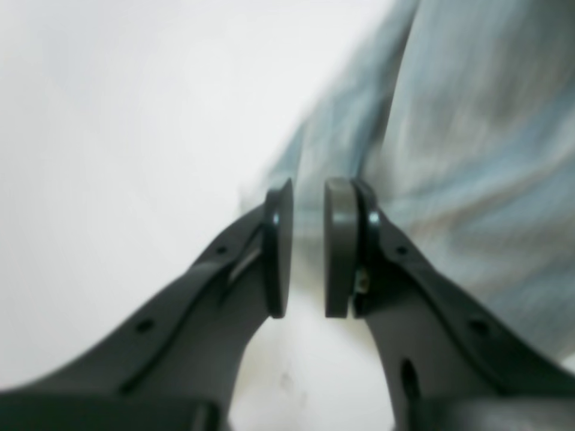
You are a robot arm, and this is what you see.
Operator: Which has the larger distance to the camera, the spot at pixel x=25, y=326 or the spot at pixel x=224, y=65?
A) the spot at pixel x=25, y=326
B) the spot at pixel x=224, y=65
Robot: A
Operator: Please determine whether the spot at pixel x=305, y=300 is closer to the camera than the spot at pixel x=120, y=100.
A) No
B) Yes
Robot: B
Operator: Let me know the depth of the spot at pixel x=113, y=40.
A) 10.3 inches
B) 20.2 inches
Robot: A
Operator: For this image, determine the depth of the spot at pixel x=347, y=68.
A) 5.2 inches
B) 3.6 inches
C) 7.6 inches
D) 2.5 inches
Robot: C
Operator: How much distance separates the camera from the spot at pixel x=322, y=25?
A) 7.6 inches
B) 15.8 inches
C) 11.0 inches
D) 5.3 inches
Robot: A
Operator: Estimate the real-world distance between the spot at pixel x=120, y=100 and the spot at pixel x=113, y=40.
A) 3.5 inches
B) 6.7 inches
C) 1.8 inches
Robot: C
Operator: I'd like to know the distance between the spot at pixel x=25, y=326 and the spot at pixel x=347, y=68.
A) 7.5 inches
B) 14.2 inches
Robot: B
